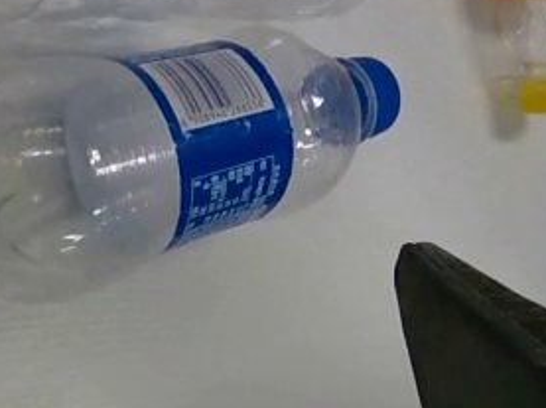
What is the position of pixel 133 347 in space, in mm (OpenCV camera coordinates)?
(-46, 47, 251)

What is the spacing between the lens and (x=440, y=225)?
14.24 inches

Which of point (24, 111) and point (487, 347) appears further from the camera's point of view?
point (24, 111)

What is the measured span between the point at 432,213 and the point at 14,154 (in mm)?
218

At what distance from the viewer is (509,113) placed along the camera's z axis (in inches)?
15.88

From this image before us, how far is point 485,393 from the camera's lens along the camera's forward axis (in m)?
0.105

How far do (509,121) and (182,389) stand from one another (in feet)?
0.759

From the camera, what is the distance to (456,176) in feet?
1.216

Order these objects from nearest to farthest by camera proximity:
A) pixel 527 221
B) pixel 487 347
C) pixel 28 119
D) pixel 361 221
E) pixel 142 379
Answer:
pixel 487 347 → pixel 28 119 → pixel 142 379 → pixel 361 221 → pixel 527 221

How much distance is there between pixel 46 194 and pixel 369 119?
0.122m

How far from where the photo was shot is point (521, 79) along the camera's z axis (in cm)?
39.9

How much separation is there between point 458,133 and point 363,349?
11.7 centimetres

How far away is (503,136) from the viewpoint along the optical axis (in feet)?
1.308

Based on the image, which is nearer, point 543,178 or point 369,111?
point 369,111

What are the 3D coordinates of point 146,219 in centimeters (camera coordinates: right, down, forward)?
(-3.2, 0.4, 19.3)

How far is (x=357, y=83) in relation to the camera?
26.5 cm

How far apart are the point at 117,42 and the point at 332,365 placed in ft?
0.502

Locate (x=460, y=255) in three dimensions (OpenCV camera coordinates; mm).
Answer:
(88, 24, 372)

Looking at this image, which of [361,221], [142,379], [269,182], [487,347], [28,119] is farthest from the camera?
[361,221]

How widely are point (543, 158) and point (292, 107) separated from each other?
0.242 m

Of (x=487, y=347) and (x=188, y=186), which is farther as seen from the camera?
(x=188, y=186)

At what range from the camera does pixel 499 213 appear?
394 millimetres

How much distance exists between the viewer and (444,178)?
365 millimetres
